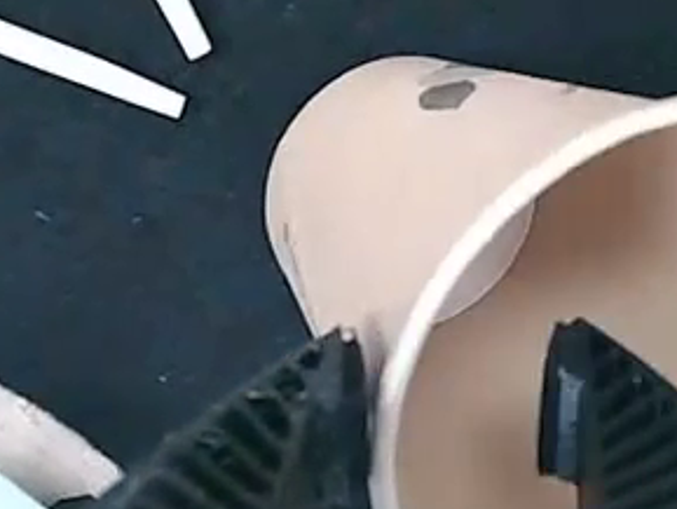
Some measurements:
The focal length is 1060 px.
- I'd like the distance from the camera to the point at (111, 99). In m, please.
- 0.202m.
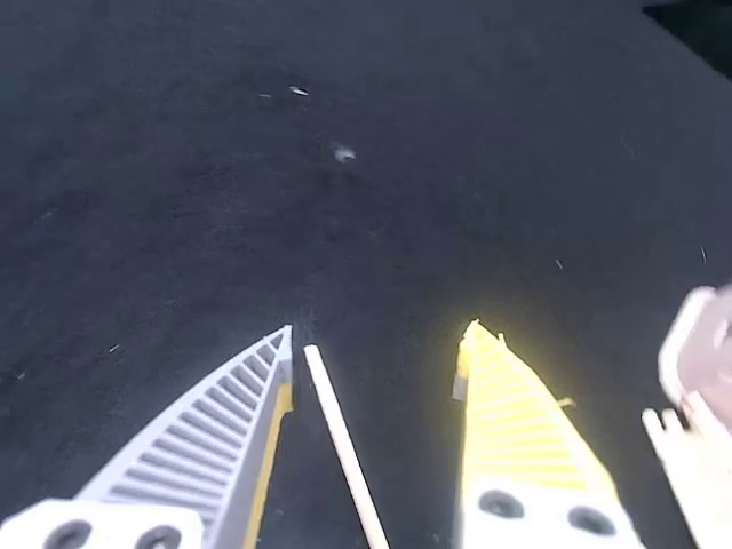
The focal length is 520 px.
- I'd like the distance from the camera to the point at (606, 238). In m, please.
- 0.254m.
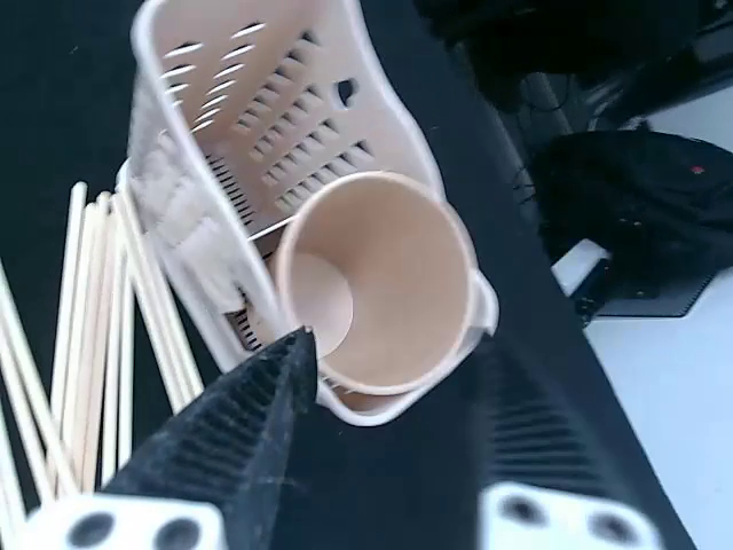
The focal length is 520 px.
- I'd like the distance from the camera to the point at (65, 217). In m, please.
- 0.269m.
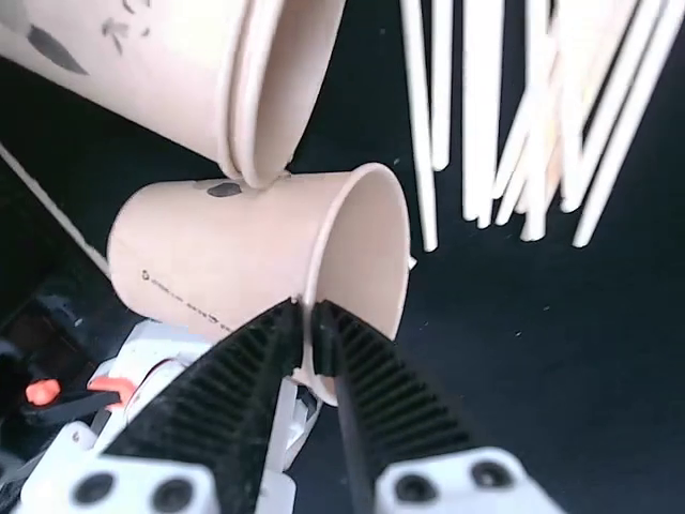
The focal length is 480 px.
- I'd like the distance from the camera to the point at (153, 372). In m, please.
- 0.221m.
